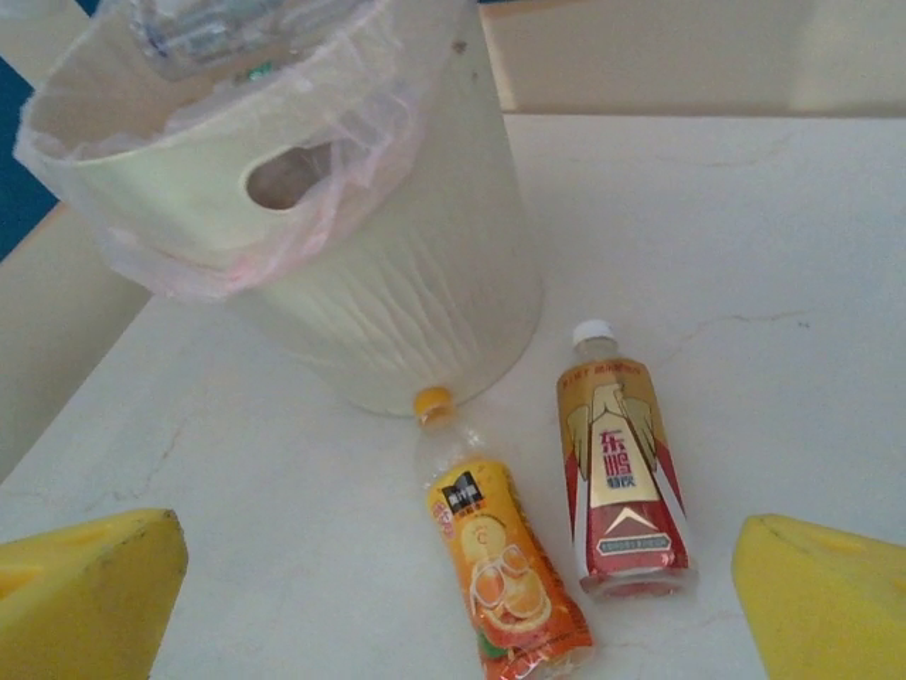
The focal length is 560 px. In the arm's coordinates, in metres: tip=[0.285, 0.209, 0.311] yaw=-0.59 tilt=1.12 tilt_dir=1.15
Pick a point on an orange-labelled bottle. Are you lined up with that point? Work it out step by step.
Orange-labelled bottle: at (503, 567)
Going straight down, the gripper lands at: (619, 679)
Offset right in the image ~ -0.051 m
Offset up in the image ~ 0.053 m
Image right, in the arm's axes = (cos(yaw), sin(yaw)) = (cos(-0.59), sin(-0.59)) = (0.831, -0.556)
Image up, in the arm's axes = (-sin(yaw), cos(yaw)) = (0.556, 0.831)
Move = offset right * image right + offset up * image up = -0.051 * (0.831, -0.556) + 0.053 * (0.556, 0.831) = (-0.013, 0.072) m
Target = tip + move = (0.285, 0.209) + (-0.013, 0.072) = (0.272, 0.281) m
Distance to move = sqrt((-0.013)**2 + 0.072**2) = 0.073 m
Lined up (within 0.02 m)? 0.073 >= 0.02, so no
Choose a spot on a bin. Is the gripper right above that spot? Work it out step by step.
Bin: at (411, 284)
Going straight down, the gripper lands at: (619, 679)
Offset right in the image ~ -0.074 m
Offset up in the image ~ 0.190 m
Image right, in the arm's axes = (cos(yaw), sin(yaw)) = (cos(-0.59), sin(-0.59)) = (0.831, -0.556)
Image up, in the arm's axes = (-sin(yaw), cos(yaw)) = (0.556, 0.831)
Move = offset right * image right + offset up * image up = -0.074 * (0.831, -0.556) + 0.190 * (0.556, 0.831) = (0.044, 0.199) m
Target = tip + move = (0.285, 0.209) + (0.044, 0.199) = (0.329, 0.408) m
Distance to move = sqrt(0.044**2 + 0.199**2) = 0.204 m
Lined up (within 0.02 m)? 0.204 >= 0.02, so no
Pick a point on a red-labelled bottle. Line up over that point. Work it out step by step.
Red-labelled bottle: at (620, 482)
Going straight down, the gripper lands at: (619, 679)
Offset right in the image ~ 0.021 m
Offset up in the image ~ 0.094 m
Image right, in the arm's axes = (cos(yaw), sin(yaw)) = (cos(-0.59), sin(-0.59)) = (0.831, -0.556)
Image up, in the arm's axes = (-sin(yaw), cos(yaw)) = (0.556, 0.831)
Move = offset right * image right + offset up * image up = 0.021 * (0.831, -0.556) + 0.094 * (0.556, 0.831) = (0.070, 0.066) m
Target = tip + move = (0.285, 0.209) + (0.070, 0.066) = (0.355, 0.275) m
Distance to move = sqrt(0.070**2 + 0.066**2) = 0.096 m
Lined up before the move (within 0.02 m)? 0.096 >= 0.02, so no
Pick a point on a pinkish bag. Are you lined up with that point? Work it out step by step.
Pinkish bag: at (354, 156)
Going straight down, the gripper lands at: (619, 679)
Offset right in the image ~ -0.060 m
Offset up in the image ~ 0.178 m
Image right, in the arm's axes = (cos(yaw), sin(yaw)) = (cos(-0.59), sin(-0.59)) = (0.831, -0.556)
Image up, in the arm's axes = (-sin(yaw), cos(yaw)) = (0.556, 0.831)
Move = offset right * image right + offset up * image up = -0.060 * (0.831, -0.556) + 0.178 * (0.556, 0.831) = (0.049, 0.181) m
Target = tip + move = (0.285, 0.209) + (0.049, 0.181) = (0.334, 0.390) m
Distance to move = sqrt(0.049**2 + 0.181**2) = 0.188 m
Lined up (within 0.02 m)? 0.188 >= 0.02, so no
